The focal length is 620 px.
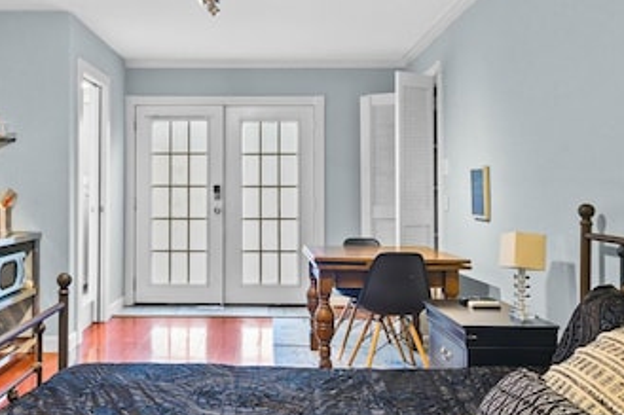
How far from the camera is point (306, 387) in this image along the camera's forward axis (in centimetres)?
198

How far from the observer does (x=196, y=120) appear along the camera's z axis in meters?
6.32

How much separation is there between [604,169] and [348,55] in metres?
3.86

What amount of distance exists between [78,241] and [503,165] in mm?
3072

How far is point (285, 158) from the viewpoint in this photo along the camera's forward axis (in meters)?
6.40

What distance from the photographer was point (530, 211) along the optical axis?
334 cm

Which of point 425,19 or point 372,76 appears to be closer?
point 425,19

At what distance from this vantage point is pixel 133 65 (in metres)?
6.18

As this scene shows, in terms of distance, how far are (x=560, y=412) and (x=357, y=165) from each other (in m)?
5.14

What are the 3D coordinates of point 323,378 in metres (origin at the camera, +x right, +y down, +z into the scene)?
(0.04, 0.58, 2.09)

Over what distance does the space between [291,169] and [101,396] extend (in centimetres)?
470

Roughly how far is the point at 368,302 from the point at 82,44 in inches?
120

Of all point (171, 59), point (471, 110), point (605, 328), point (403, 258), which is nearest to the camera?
point (605, 328)

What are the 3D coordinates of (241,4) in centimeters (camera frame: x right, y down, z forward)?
(-51, -143, 444)

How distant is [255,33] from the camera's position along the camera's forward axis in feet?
17.1

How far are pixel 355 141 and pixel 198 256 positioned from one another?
1998 mm

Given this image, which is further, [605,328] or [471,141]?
[471,141]

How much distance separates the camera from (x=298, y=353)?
15.1 ft

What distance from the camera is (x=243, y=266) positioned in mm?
6383

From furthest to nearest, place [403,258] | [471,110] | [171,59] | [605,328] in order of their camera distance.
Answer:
1. [171,59]
2. [471,110]
3. [403,258]
4. [605,328]

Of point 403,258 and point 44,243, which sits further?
point 44,243

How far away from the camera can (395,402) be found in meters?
1.85

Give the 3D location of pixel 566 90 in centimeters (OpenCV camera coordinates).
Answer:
(114, -53, 294)
